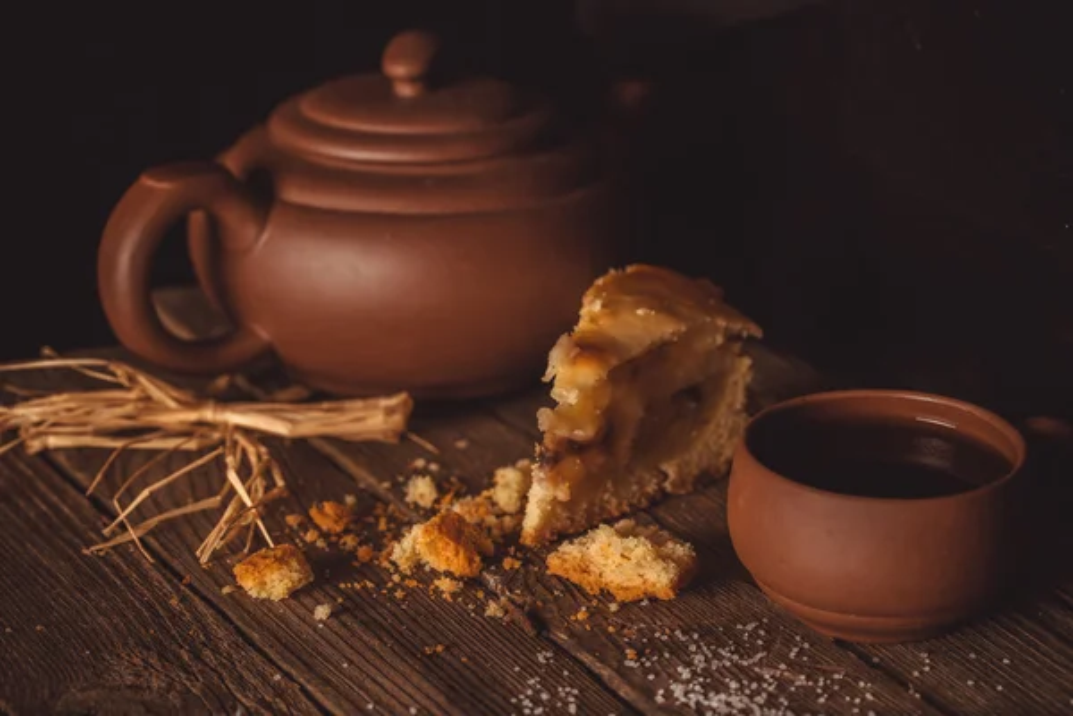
How far back from the lens is the cup rim at pixel <900, 396>? ~529 millimeters
Tell me the distance between the camera and the slice of cake at pixel <637, 398>. ~565 millimeters
I'd like the distance from the camera to the bread crumb at pixel <626, 561>. ~537 millimeters
Which has the larger distance to the camera, the ceramic cup at pixel <878, 512> or the teapot lid at pixel <410, 113>? the teapot lid
